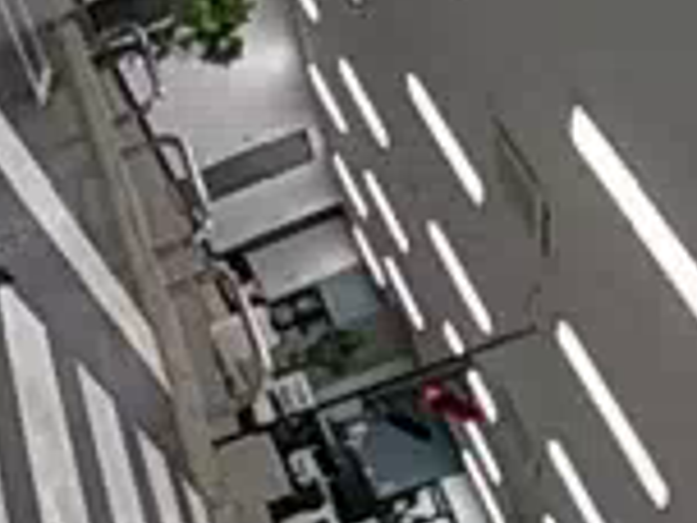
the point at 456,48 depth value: 21.4 ft.
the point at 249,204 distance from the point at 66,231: 13.8 ft.
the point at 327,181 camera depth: 32.3 ft.
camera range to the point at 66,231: 18.3 ft.
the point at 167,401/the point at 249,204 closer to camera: The point at 167,401.
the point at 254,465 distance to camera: 23.7 ft.
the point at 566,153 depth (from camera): 18.5 ft.
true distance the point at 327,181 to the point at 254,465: 11.4 ft.
